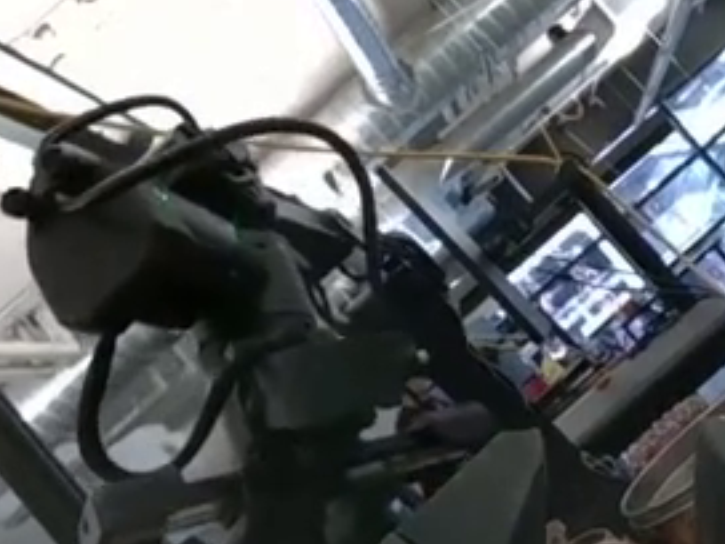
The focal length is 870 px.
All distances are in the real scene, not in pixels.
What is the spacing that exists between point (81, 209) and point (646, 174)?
4774mm

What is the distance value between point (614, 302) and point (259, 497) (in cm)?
378.7

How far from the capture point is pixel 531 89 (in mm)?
4895

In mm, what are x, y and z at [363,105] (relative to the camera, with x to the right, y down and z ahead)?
(31, -836, 4473)

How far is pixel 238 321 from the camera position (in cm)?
39.9

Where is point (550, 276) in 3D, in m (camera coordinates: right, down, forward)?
(0.908, 0.018, 4.067)

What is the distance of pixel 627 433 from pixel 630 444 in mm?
17

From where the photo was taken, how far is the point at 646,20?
493.2cm

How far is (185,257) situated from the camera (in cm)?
36.1

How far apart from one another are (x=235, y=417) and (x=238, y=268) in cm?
6.4

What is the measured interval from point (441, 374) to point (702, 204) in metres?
4.388

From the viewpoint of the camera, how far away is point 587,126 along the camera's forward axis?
495.2 cm

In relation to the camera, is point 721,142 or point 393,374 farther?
point 721,142

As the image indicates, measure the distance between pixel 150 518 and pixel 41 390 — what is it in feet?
13.968

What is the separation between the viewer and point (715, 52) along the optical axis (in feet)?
15.678

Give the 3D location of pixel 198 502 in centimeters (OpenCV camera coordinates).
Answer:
(-6.3, 9.2, 35.9)

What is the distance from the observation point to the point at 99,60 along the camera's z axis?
3.402 m

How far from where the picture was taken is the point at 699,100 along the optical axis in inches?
187.65

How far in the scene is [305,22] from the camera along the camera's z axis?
396.9cm
